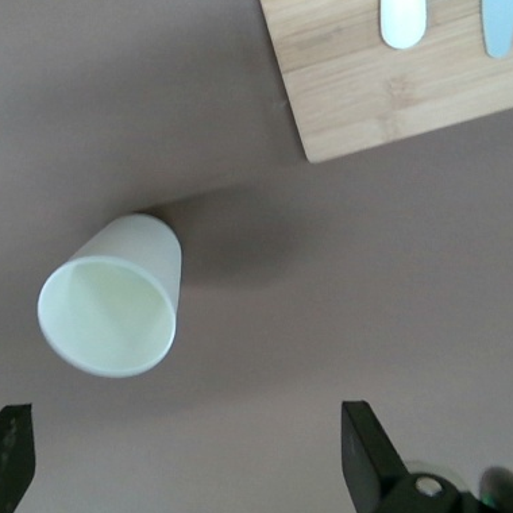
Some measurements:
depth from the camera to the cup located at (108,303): 33.4 centimetres
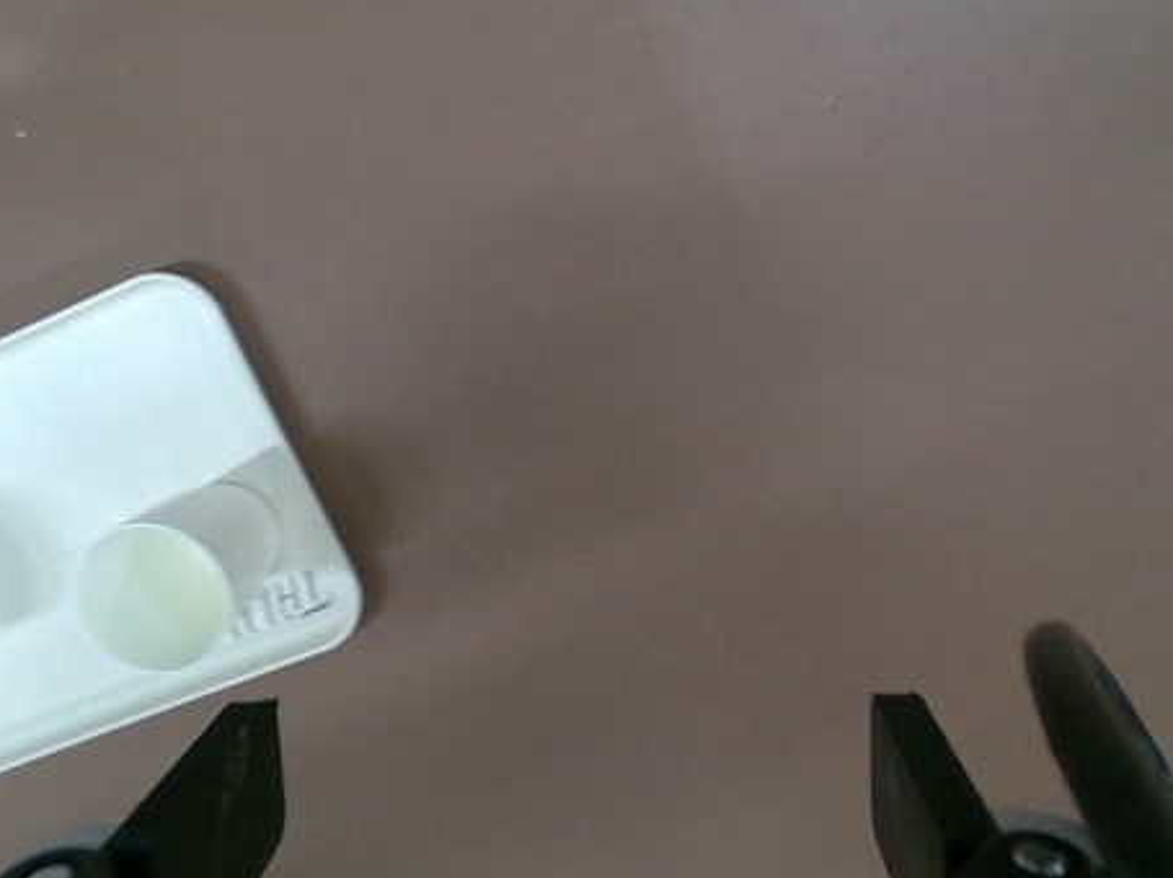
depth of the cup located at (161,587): 46.9 centimetres
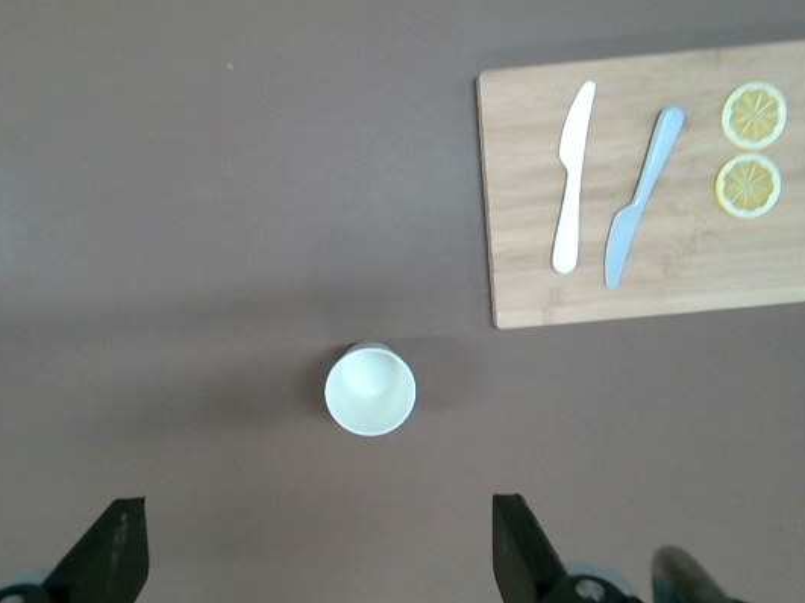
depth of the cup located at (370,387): 56.1 centimetres
